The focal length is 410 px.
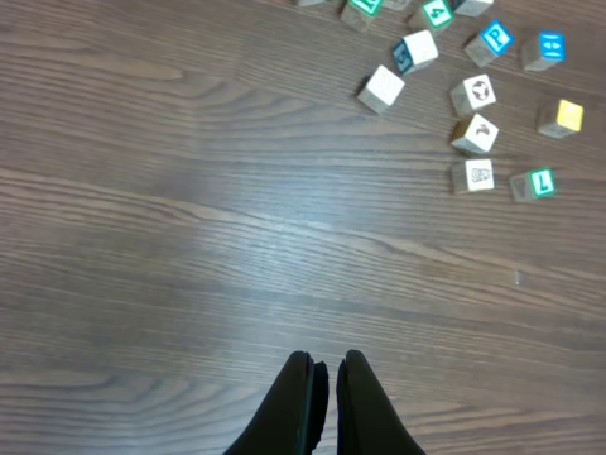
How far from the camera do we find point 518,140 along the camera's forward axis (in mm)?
463

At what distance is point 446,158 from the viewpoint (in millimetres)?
443

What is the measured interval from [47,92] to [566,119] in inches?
20.56

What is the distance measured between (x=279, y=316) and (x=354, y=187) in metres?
0.148

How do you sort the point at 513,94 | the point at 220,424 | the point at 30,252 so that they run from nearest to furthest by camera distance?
the point at 30,252 < the point at 220,424 < the point at 513,94

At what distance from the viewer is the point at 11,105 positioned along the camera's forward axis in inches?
14.13

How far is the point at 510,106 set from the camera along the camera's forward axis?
46.4cm

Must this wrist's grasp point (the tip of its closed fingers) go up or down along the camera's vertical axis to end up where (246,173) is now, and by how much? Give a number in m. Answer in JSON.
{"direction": "up", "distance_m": 0.085}

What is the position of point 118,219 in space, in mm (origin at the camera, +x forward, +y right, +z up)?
(371, -165, 7)

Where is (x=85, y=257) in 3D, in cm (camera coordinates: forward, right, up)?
(36.4, -19.0, -2.6)

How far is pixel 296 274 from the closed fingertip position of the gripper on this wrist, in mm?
307

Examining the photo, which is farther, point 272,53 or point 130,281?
point 272,53

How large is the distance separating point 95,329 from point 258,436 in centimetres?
35.1

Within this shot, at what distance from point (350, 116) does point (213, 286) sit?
0.217 m

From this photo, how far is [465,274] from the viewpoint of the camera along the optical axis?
1.443ft

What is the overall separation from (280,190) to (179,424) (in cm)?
23.4

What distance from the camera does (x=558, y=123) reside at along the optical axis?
0.440m

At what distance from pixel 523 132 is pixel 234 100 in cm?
32.9

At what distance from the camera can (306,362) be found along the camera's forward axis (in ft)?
0.287

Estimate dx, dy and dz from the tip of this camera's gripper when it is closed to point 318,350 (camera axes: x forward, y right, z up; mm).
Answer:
(307, 14, -87)

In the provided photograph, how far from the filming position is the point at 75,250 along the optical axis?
1.188ft

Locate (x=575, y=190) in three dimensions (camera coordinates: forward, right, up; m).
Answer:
(0.476, 0.325, 0.044)

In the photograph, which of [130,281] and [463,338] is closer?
[130,281]

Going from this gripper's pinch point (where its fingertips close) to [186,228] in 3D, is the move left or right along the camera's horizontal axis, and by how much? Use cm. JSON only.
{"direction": "left", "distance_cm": 11.0}

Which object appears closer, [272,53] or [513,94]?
[272,53]

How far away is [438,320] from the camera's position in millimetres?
431

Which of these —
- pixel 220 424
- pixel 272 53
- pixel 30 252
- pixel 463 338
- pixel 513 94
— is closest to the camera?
pixel 30 252
